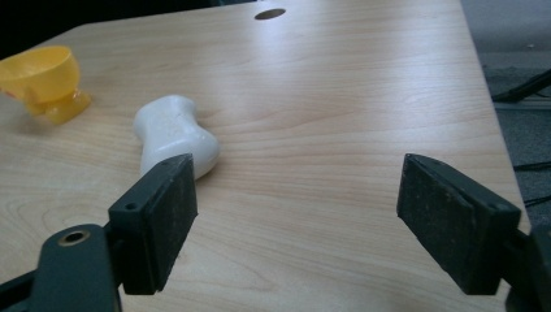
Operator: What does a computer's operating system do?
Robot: It manages the computer's hardware and lets other programs run on it.
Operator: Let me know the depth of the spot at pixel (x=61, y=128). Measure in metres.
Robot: Roughly 0.294 m
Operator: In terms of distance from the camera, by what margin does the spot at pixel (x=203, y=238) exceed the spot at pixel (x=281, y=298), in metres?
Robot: Roughly 0.031 m
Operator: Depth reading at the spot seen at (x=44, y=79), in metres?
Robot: Roughly 0.267 m
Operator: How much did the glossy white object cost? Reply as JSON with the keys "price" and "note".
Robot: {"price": null, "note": "The photo does not show what it cost, so I can't tell."}
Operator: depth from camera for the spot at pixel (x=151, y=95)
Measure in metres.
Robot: Roughly 0.306 m
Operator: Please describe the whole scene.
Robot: A light wood-grain tabletop fills most of the view, with a yellow cup-shaped object and a glossy white object on its left side. Two black gripper jaws reach in from the lower left and right. There is a round hole near the far side of the table, and dark cables are visible beyond its right edge.
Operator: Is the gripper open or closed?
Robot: It is open.
